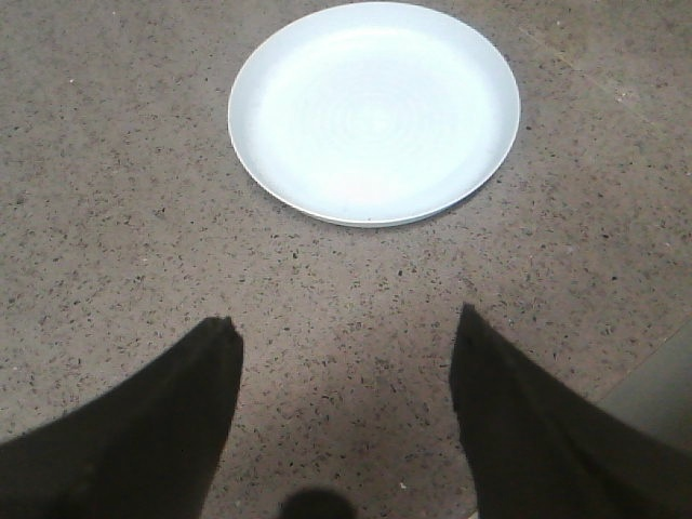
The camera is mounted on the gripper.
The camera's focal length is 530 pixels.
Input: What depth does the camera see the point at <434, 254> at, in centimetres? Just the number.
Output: 30.3
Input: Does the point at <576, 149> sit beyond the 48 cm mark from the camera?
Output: Nope
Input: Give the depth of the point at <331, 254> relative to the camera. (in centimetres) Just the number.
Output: 30.7
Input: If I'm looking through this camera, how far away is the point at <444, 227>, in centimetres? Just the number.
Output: 31.2
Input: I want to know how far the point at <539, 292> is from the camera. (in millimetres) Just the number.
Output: 288
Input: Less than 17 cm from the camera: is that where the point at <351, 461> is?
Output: Nope
